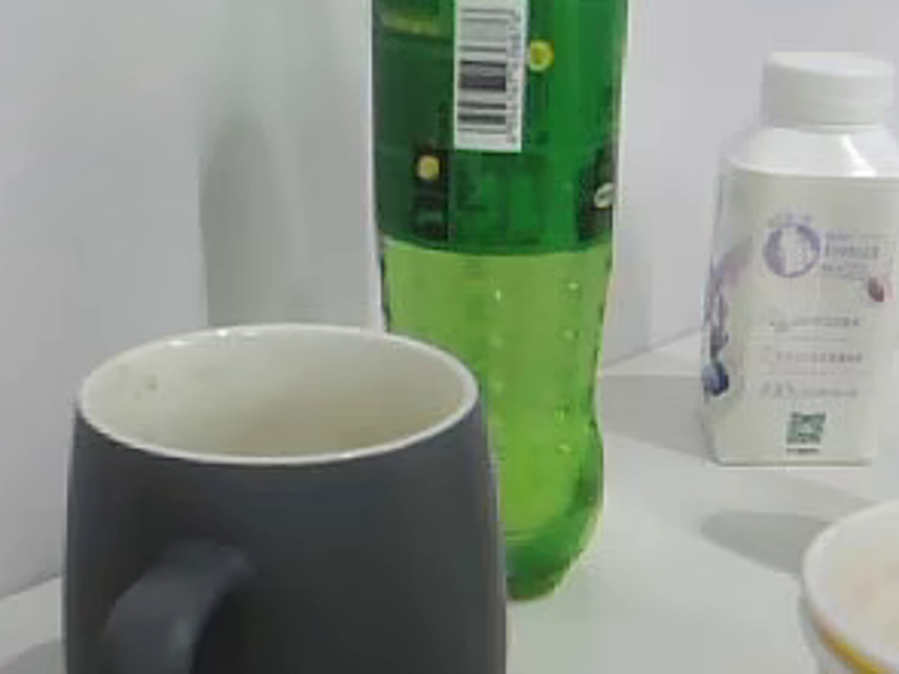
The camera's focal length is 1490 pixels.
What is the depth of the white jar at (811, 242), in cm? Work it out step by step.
Real span ≈ 12.3 cm
Edge pixels: (786, 463), (833, 54)
Apparent span = √((833 − 786)² + (463 − 54)²) = 412 px
Distance = focal length × real span ÷ apparent span = 1490 × 12.3 ÷ 412 = 44.5 cm
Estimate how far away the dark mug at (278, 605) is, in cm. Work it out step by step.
Real span ≈ 8.5 cm
Edge pixels: (65, 627), (502, 583)
Apparent span = √((502 − 65)² + (627 − 583)²) = 439 px
Distance = focal length × real span ÷ apparent span = 1490 × 8.5 ÷ 439 = 28.8 cm
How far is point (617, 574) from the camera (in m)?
0.409
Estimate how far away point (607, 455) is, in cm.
48.6
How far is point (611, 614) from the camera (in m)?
0.390
